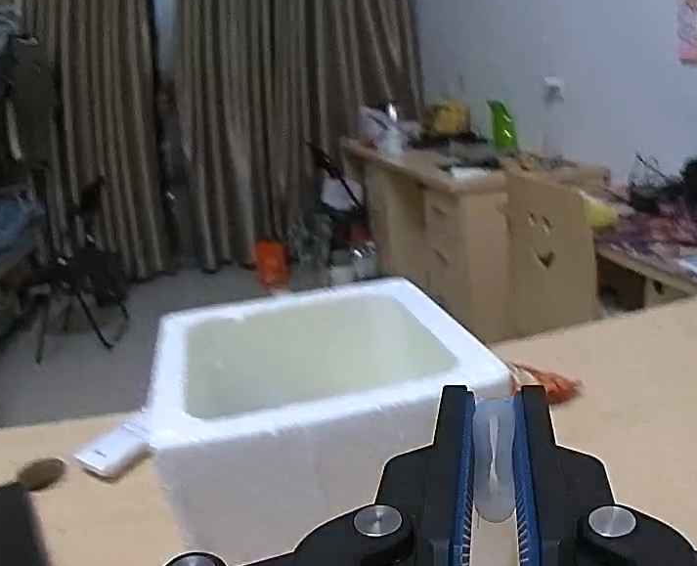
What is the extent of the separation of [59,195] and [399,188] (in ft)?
7.25

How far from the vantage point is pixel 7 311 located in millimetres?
2808

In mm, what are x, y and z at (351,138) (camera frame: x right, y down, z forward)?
(2, -852, 3523)

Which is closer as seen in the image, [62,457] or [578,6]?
[62,457]

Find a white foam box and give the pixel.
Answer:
(311,399)

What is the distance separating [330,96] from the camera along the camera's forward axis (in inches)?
140.90

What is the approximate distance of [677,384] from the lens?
0.53 meters

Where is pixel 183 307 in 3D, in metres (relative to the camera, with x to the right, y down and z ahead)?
(-0.893, 0.136, 3.154)

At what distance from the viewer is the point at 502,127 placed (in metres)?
2.48

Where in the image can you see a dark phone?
[3, 541]

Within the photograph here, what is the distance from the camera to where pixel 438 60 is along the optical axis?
323.5 cm

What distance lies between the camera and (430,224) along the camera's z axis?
206.6cm

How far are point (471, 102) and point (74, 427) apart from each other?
270.0cm

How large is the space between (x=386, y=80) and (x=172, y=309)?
6.121 feet

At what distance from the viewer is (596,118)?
1.86 m

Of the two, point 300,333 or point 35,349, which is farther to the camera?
point 35,349

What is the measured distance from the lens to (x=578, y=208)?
101.0 centimetres

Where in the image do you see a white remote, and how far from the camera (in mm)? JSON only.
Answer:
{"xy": [112, 448], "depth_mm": 510}

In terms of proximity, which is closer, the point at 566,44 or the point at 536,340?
the point at 536,340

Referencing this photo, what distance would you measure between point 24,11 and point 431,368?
376.8cm
